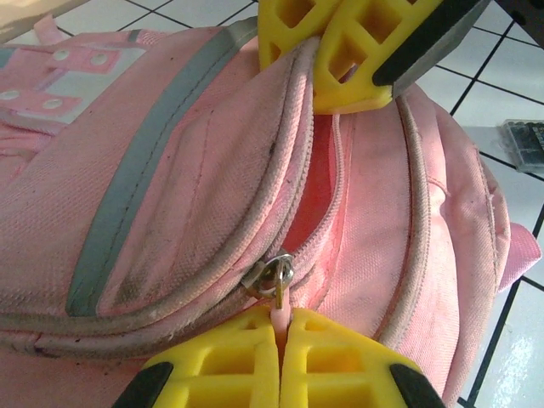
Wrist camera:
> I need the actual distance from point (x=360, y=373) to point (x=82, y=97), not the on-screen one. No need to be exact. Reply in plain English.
Approximately 242 millimetres.
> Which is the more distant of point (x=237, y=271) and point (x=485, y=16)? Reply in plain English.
point (x=485, y=16)
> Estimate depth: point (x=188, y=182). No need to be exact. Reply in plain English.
The depth is 93 millimetres.
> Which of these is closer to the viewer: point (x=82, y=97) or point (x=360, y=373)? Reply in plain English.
The closer one is point (x=360, y=373).
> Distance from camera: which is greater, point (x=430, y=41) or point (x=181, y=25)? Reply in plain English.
Point (x=181, y=25) is further.
